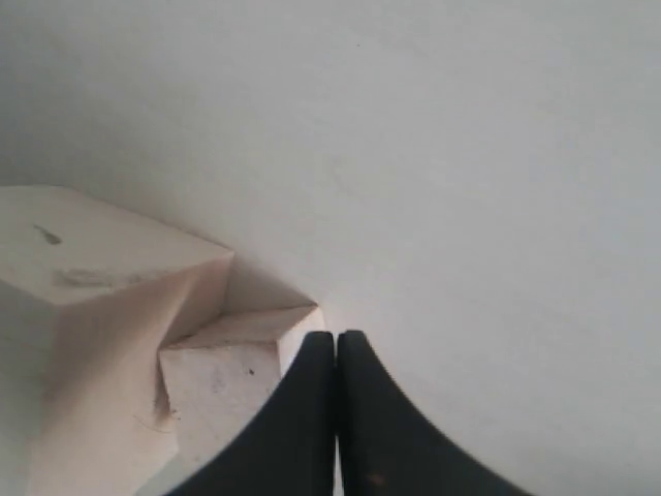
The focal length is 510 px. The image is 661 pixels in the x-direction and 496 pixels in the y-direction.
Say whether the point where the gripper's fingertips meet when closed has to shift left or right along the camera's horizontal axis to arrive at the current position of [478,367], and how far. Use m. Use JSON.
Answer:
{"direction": "right", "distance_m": 0.045}

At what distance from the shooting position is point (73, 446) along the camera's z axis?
130 millimetres

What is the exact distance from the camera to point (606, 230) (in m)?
0.145

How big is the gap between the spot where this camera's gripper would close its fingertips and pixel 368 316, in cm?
5.1

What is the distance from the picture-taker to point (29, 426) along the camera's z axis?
0.375 ft

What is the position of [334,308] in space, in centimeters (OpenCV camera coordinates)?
(0.2, 2.7, 17.3)

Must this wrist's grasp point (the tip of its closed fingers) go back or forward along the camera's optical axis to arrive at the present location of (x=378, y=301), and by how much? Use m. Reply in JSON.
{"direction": "forward", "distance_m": 0.048}

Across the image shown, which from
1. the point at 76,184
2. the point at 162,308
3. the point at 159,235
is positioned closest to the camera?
the point at 162,308

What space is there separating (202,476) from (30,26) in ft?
0.650

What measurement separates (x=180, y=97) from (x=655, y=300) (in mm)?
163

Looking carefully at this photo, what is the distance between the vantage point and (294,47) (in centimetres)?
16.6

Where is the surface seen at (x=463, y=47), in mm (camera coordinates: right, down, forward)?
(40, -53, 151)

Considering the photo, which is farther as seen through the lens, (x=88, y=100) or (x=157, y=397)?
(x=88, y=100)

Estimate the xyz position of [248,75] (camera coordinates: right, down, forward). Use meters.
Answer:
(-0.027, -0.052, 0.173)

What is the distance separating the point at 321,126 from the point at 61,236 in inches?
3.39

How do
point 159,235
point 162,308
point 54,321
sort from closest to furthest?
point 54,321
point 162,308
point 159,235

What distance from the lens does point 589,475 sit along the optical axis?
0.154 metres

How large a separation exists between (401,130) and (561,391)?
92mm

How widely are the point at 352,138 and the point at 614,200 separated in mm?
78

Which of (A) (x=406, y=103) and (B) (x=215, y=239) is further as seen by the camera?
(B) (x=215, y=239)

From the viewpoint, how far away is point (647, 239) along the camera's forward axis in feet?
0.468

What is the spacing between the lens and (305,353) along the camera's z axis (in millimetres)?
103

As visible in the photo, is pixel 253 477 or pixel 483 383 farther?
pixel 483 383

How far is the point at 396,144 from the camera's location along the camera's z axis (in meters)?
0.160

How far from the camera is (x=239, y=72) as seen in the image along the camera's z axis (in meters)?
0.174

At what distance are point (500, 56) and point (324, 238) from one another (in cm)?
7.7

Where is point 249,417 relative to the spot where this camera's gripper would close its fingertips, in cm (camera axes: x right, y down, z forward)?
(-2.4, 2.0, 2.6)
